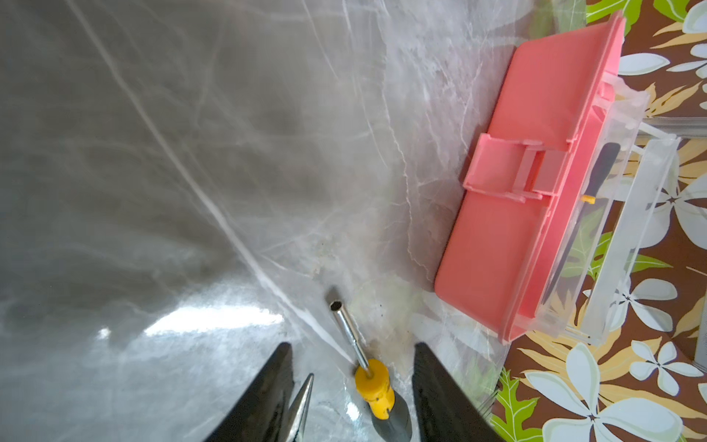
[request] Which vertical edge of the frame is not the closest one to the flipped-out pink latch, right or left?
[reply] Left
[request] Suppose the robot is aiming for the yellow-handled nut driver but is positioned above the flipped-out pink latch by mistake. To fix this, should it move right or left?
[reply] Left
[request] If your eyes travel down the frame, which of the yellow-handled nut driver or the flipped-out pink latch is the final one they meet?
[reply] The yellow-handled nut driver
